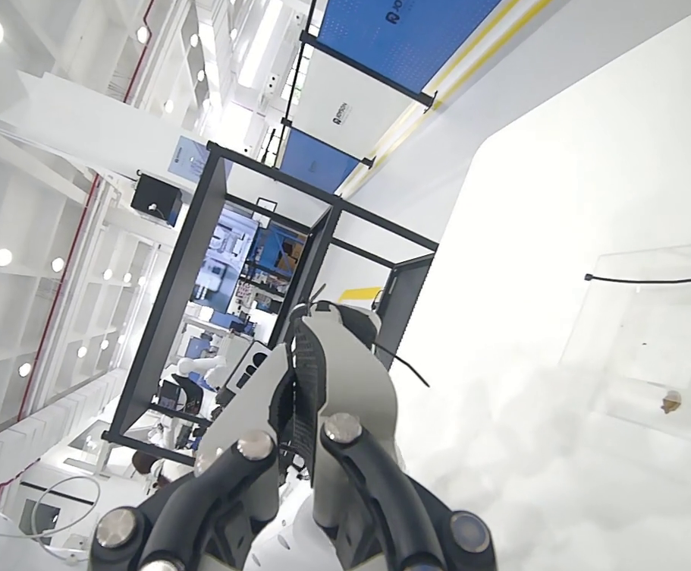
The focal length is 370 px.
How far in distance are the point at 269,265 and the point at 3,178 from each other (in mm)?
2439

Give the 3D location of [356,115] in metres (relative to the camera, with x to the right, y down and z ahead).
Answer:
(0.084, -1.692, 3.814)

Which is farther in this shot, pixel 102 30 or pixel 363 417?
pixel 102 30

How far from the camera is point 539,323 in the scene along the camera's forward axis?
0.387 metres

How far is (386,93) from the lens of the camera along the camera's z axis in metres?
3.435

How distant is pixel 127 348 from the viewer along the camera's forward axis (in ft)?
16.356

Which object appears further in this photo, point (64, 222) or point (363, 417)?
point (64, 222)

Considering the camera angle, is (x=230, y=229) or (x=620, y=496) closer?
(x=620, y=496)

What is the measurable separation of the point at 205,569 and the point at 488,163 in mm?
670

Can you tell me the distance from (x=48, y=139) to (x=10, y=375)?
9.047 ft

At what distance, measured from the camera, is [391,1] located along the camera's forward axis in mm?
2509

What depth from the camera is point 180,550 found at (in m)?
0.056

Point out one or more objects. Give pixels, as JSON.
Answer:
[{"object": "zip tie", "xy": [413, 371]}, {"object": "spare tie", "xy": [667, 279]}, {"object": "clear box", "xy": [626, 348]}]

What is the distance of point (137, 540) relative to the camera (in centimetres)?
5.9

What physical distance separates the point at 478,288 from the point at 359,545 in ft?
1.545

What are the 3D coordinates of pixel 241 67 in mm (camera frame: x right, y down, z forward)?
(-1509, -3122, 5297)

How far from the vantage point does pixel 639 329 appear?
291mm

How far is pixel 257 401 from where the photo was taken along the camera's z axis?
97 mm
